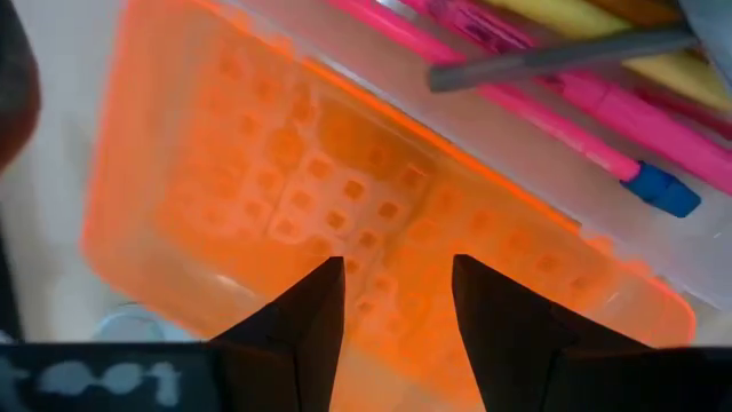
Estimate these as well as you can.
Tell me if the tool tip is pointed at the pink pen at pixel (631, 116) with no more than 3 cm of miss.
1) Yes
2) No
2
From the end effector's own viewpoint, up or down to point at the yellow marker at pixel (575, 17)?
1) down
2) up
2
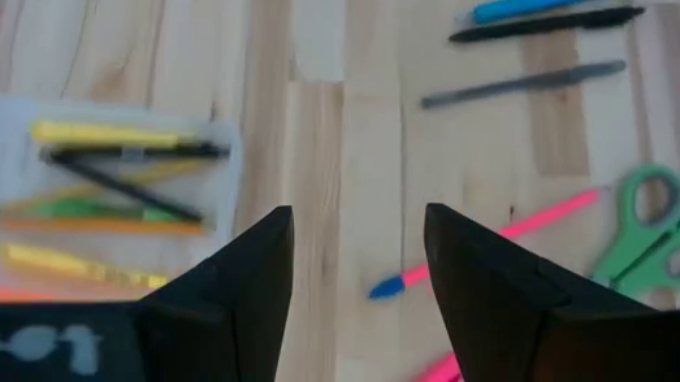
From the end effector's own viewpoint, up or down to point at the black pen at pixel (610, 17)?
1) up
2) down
1
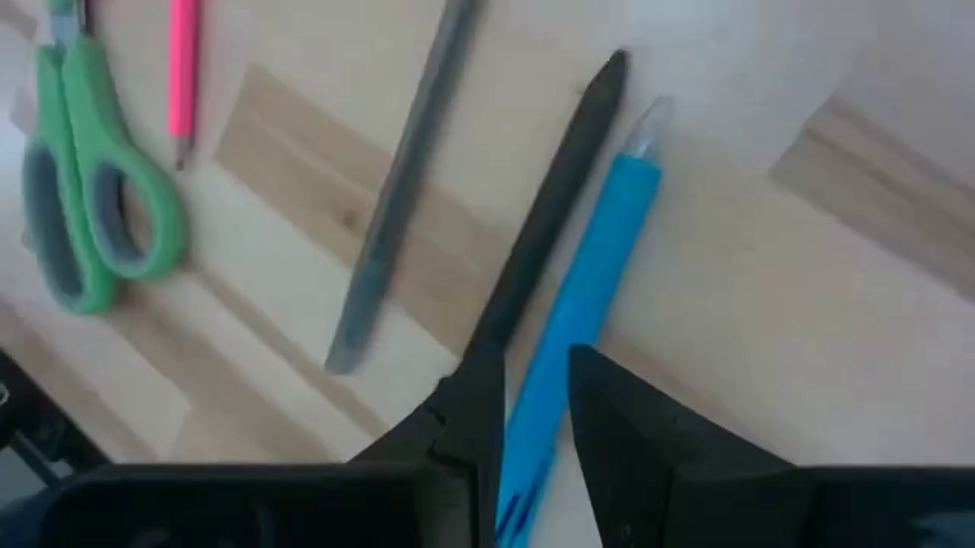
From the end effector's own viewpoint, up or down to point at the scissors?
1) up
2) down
1
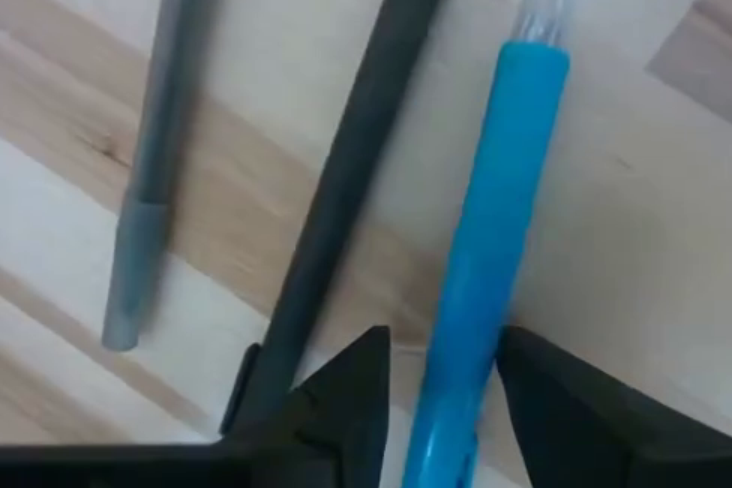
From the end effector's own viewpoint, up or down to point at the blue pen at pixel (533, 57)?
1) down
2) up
2
